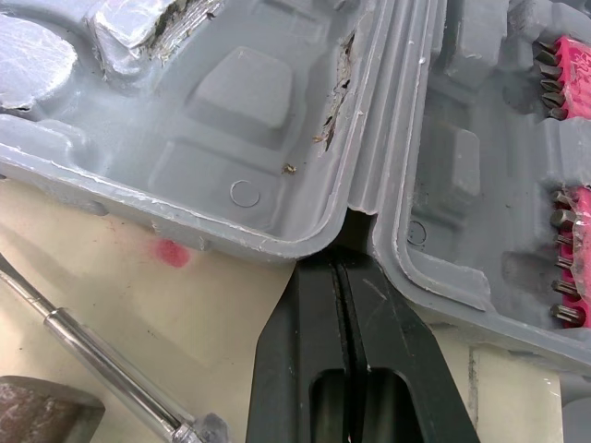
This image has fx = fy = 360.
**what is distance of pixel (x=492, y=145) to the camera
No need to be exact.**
0.13m

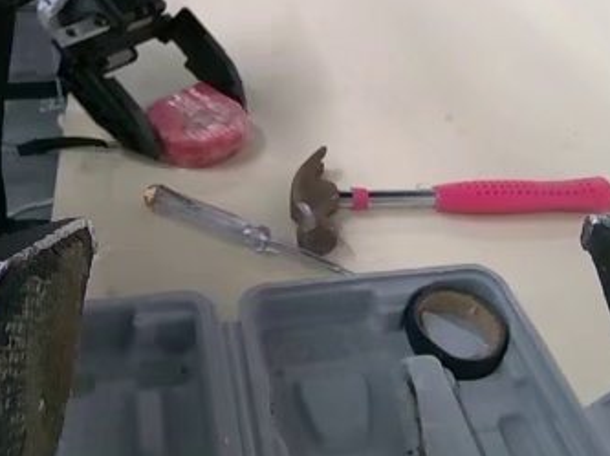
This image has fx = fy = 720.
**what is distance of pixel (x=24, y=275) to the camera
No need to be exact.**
0.08m

